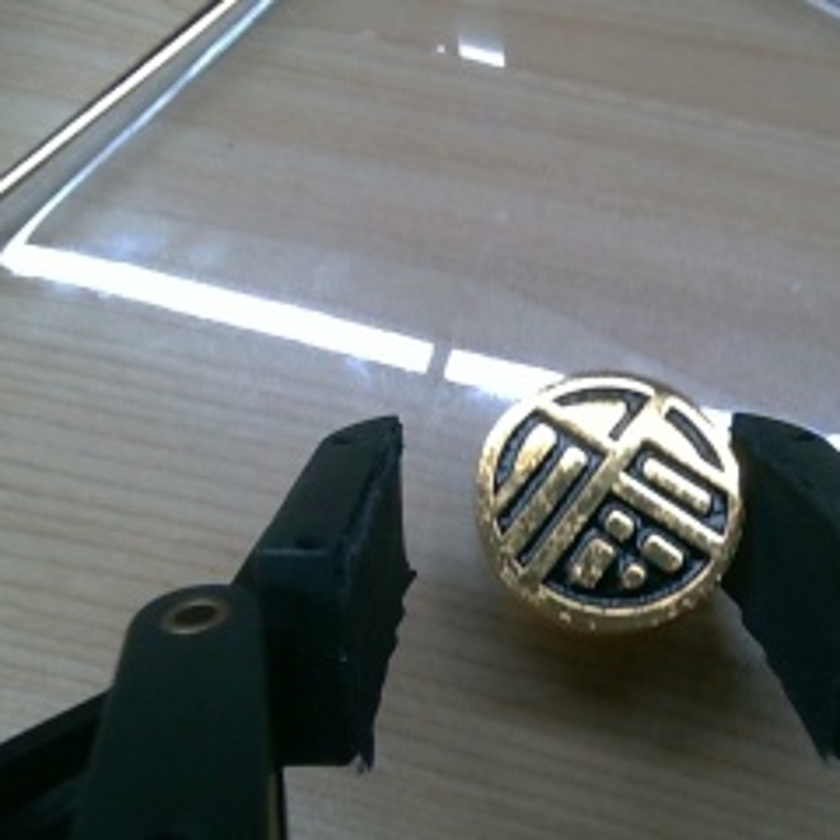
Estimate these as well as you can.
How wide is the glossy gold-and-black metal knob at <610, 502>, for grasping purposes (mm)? 28 millimeters.
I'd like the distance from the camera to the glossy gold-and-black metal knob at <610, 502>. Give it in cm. 8.2 centimeters.
